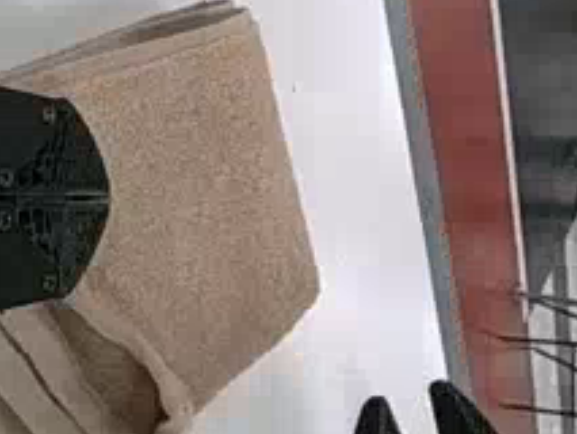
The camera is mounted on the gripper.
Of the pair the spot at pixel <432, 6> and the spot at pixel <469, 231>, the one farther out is the spot at pixel <469, 231>.
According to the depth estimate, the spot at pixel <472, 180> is 9.2 ft from the camera.
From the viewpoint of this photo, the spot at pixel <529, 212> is 11.9 ft away.
